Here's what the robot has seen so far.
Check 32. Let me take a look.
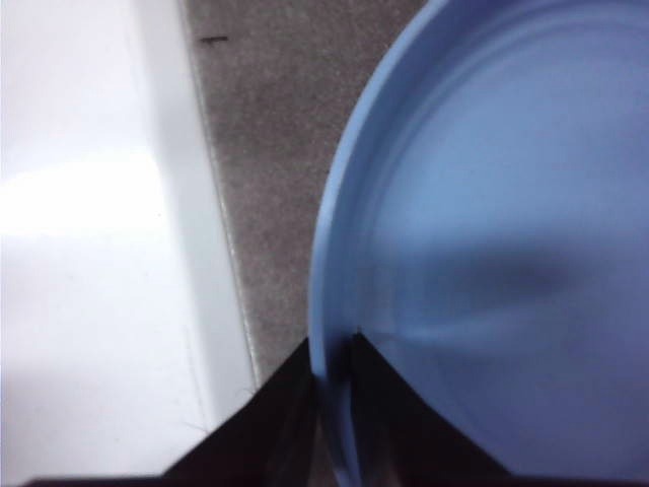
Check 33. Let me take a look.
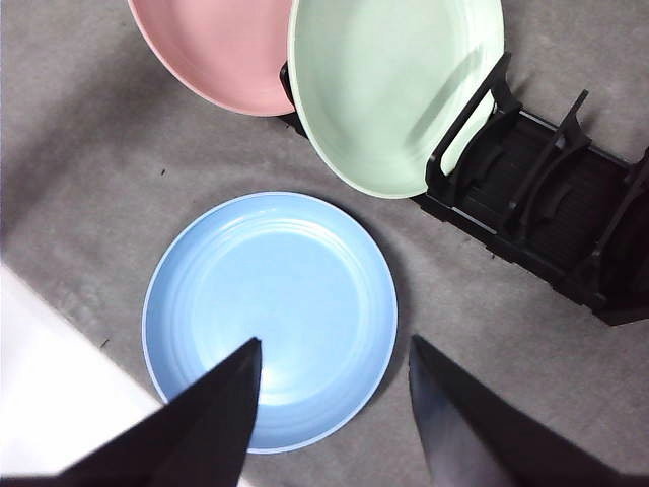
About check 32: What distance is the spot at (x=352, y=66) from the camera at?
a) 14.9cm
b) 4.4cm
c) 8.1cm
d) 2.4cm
a

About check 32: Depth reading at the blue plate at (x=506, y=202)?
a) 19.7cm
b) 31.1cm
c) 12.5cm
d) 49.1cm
c

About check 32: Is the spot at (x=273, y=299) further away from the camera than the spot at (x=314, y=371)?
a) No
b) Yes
b

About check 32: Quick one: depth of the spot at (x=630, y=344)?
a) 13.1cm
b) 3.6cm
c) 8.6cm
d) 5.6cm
a

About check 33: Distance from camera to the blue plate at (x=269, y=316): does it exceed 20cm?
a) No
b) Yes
b

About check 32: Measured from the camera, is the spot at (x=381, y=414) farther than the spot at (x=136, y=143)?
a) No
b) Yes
a

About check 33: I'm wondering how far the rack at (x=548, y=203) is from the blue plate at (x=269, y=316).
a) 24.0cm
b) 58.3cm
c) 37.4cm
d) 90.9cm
a

